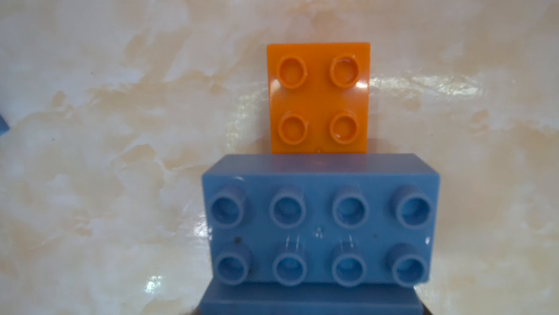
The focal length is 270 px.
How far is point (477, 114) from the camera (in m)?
0.10
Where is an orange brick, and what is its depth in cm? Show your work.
Pixel: (317, 74)
Endpoints: (269, 98), (368, 97)
Size in pixels = √((368 − 269)² + (98 − 97)²) = 99 px
True size ≈ 3.1 cm
Distance from the camera = focal length × true size / size in pixels = 270 × 3.1 / 99 = 8.5 cm
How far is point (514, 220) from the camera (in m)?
0.12
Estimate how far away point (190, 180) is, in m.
0.11
